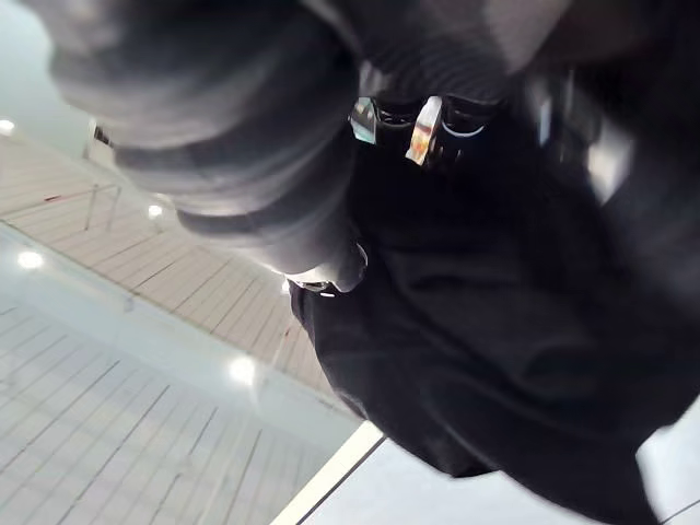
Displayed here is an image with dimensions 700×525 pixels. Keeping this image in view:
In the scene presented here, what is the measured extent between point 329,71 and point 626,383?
95mm

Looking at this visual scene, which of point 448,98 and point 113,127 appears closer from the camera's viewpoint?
point 113,127

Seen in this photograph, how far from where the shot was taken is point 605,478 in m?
0.081

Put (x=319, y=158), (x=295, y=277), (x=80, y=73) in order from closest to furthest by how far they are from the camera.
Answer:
(x=80, y=73), (x=319, y=158), (x=295, y=277)

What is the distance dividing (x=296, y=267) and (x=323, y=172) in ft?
0.100

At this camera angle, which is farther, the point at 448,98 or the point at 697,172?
the point at 448,98

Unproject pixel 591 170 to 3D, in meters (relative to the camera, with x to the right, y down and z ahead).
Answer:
(0.078, -0.033, 0.103)

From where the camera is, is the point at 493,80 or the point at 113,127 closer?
the point at 113,127

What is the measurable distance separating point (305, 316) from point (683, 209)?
0.106 metres

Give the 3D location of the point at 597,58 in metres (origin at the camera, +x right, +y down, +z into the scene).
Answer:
(0.048, -0.040, 0.061)

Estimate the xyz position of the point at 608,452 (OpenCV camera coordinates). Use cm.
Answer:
(6.6, 4.4, 8.1)

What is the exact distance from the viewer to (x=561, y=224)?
3.87 inches

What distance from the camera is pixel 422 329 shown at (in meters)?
0.091

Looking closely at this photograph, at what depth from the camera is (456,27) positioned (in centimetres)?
6.2

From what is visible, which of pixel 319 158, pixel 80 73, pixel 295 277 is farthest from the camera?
pixel 295 277

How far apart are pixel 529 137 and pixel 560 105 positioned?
0.041 feet

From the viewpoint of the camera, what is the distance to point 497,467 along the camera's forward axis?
0.271ft

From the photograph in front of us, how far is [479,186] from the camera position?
12.3 centimetres

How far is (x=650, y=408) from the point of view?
0.079 metres

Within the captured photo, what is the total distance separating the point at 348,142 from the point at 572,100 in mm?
78

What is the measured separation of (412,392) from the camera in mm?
94

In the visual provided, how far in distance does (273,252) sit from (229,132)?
0.033 m

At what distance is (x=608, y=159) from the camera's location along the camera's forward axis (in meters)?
0.098
